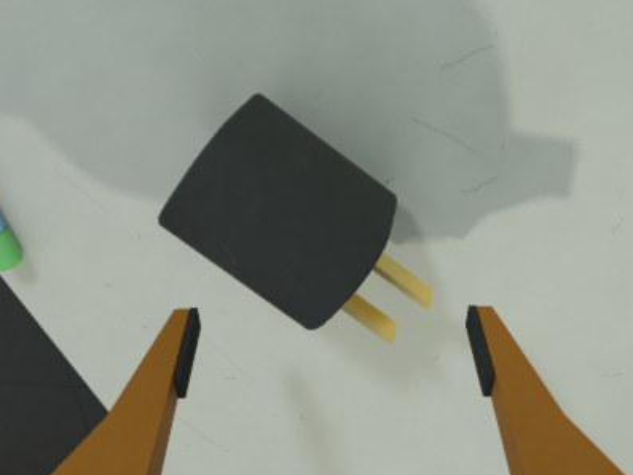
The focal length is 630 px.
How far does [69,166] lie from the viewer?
0.170 m

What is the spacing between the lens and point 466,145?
0.469 ft

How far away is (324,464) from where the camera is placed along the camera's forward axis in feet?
0.670

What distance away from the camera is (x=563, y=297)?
0.514ft

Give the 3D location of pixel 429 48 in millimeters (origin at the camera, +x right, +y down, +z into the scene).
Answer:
(24, -41, 134)

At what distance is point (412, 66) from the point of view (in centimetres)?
13.7

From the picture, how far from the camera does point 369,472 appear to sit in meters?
0.202

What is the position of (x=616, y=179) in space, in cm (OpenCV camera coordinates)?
(6.7, -1.3, 13.9)

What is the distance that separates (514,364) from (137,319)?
0.375 ft

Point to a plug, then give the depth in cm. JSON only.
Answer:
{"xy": [290, 219], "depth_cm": 12.0}

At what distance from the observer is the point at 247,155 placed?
120 mm

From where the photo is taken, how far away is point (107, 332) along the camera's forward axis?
0.645 ft

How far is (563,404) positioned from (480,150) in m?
0.077
